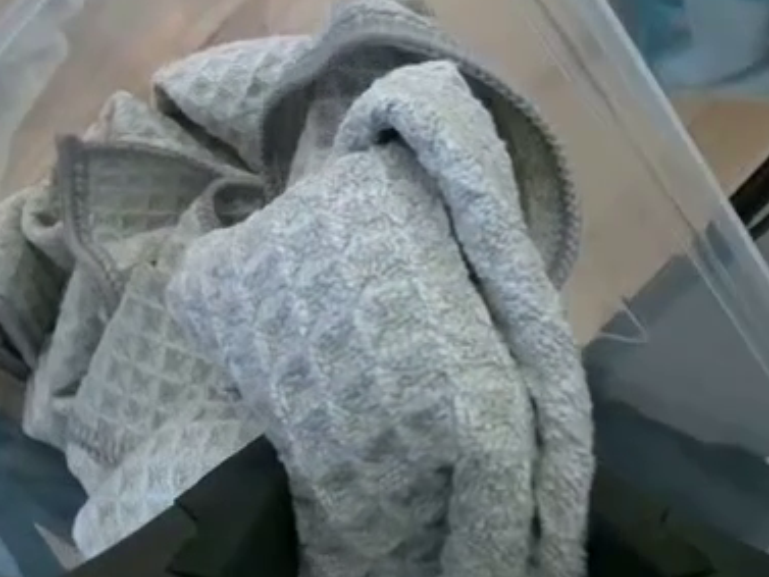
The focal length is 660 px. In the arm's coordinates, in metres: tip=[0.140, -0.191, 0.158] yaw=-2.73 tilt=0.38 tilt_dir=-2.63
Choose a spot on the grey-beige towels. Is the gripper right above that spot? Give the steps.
Grey-beige towels: at (386, 355)
Where the gripper would land: (213, 264)
Offset right in the picture ≈ -0.015 m (measured in the arm's xy plane; from this camera angle, the point appears right of the landing spot)
Offset up in the picture ≈ 0.026 m (measured in the arm's xy plane; from this camera angle, the point appears below the landing spot)
Picture right, in the arm's axes = (cos(yaw), sin(yaw)) = (cos(-2.73), sin(-2.73)) = (-0.916, -0.400)
Picture up, in the arm's axes = (-sin(yaw), cos(yaw)) = (0.400, -0.916)
Move = offset right × picture right + offset up × picture up = -0.015 × (-0.916, -0.400) + 0.026 × (0.400, -0.916) = (0.024, -0.018) m
Target = tip + move = (0.140, -0.191) + (0.024, -0.018) = (0.164, -0.209) m
Length of the move = √(0.024² + (-0.018)²) = 0.030 m
Lined up (within 0.02 m)? 0.030 ≥ 0.02, so no
